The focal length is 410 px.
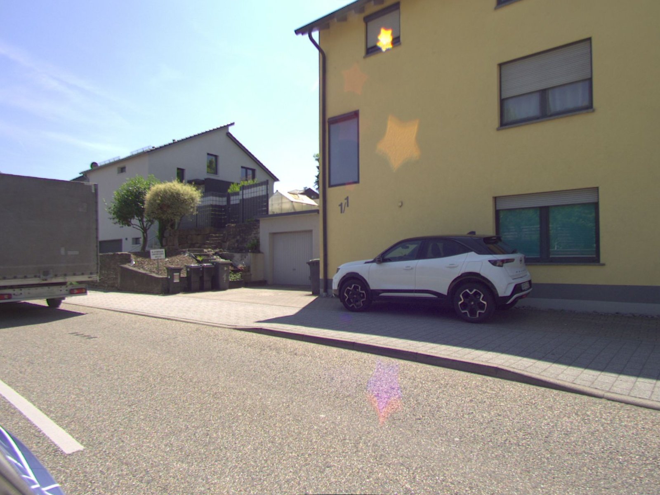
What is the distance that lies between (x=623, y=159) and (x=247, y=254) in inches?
534

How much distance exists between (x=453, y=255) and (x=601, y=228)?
3.03 m

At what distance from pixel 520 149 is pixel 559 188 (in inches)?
46.0

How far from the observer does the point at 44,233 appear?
30.5 ft

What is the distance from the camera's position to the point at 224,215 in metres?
21.4

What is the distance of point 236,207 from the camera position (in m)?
20.9

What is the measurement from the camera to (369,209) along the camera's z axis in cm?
1104

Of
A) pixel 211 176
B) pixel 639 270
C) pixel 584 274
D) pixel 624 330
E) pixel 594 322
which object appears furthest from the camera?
pixel 211 176

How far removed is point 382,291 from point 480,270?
2.01m

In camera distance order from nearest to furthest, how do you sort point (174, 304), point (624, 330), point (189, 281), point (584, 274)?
point (624, 330)
point (584, 274)
point (174, 304)
point (189, 281)

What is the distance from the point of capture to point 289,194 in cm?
2164

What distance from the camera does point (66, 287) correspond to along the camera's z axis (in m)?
10.2

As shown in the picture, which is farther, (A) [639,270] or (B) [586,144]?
(B) [586,144]

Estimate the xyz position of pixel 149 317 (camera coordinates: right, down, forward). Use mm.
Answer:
(-4126, 1544, 9558)

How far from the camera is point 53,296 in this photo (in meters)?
9.71

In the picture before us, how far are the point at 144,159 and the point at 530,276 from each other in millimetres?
25281

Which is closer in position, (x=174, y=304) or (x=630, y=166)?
(x=630, y=166)

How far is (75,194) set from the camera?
32.3 ft

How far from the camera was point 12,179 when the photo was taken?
887 centimetres

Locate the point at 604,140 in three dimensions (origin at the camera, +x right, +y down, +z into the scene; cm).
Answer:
(522, -197, 763)

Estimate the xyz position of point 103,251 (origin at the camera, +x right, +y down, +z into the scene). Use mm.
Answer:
(-5508, 106, 10235)

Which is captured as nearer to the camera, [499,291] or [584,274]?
[499,291]

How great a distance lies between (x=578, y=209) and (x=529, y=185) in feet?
3.44
